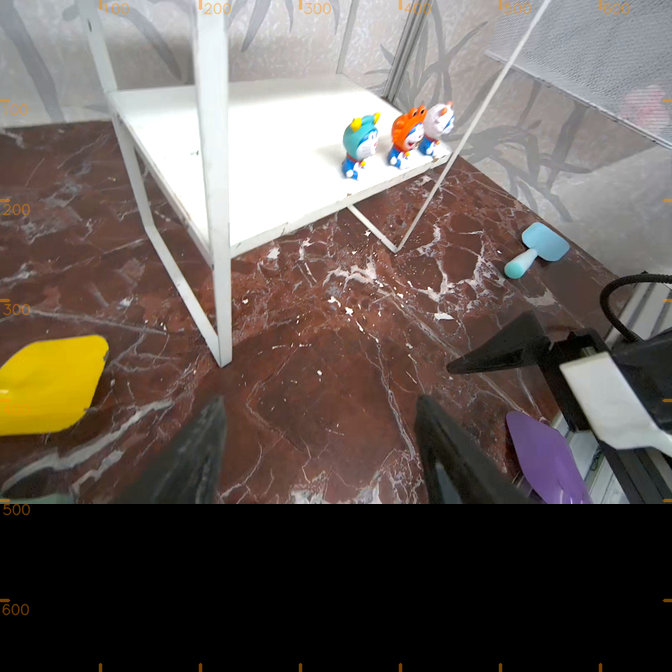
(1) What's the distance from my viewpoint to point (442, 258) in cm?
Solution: 46.7 centimetres
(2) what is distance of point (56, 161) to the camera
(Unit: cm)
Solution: 38.3 centimetres
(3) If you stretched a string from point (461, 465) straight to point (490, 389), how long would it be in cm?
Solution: 33.3 centimetres
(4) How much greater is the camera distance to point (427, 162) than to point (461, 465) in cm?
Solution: 23.3 centimetres
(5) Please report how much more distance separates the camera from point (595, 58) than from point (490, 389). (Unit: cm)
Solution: 20.4 centimetres
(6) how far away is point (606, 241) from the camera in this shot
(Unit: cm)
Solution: 61.9 centimetres
